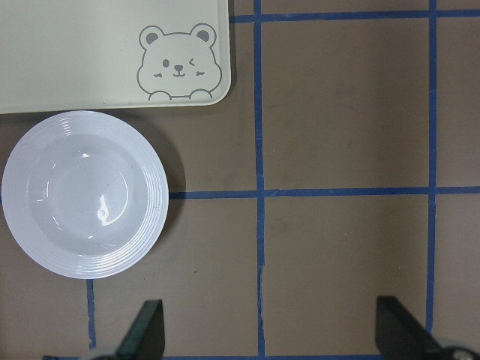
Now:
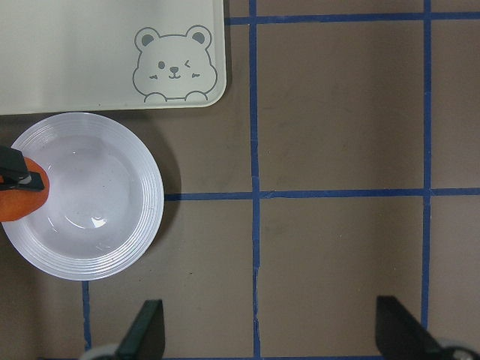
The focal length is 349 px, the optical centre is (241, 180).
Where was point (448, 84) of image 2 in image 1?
[454, 82]
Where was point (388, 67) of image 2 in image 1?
[394, 65]
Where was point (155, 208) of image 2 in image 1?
[160, 207]
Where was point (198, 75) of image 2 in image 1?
[202, 73]
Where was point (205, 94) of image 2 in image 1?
[210, 92]
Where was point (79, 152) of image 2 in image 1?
[83, 151]
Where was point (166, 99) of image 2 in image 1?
[171, 97]
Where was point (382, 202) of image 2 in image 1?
[387, 201]
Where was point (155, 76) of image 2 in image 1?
[160, 75]
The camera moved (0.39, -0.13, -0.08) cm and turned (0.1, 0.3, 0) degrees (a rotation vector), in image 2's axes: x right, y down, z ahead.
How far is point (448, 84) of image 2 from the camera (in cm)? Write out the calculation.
In image 1: (454, 82)
Lens distortion: small
Without the rotation = (454, 82) rotated by (-0.1, -0.3, 0) degrees = (451, 83)
Shift in x = 451 - 448 = 3 px, too small to triangulate
Depth ≈ 47.7 cm
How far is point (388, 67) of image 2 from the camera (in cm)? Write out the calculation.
In image 1: (394, 65)
Lens distortion: small
Without the rotation = (394, 65) rotated by (-0.1, -0.3, 0) degrees = (392, 66)
Shift in x = 392 - 388 = 4 px, too small to triangulate
Depth ≈ 47.7 cm
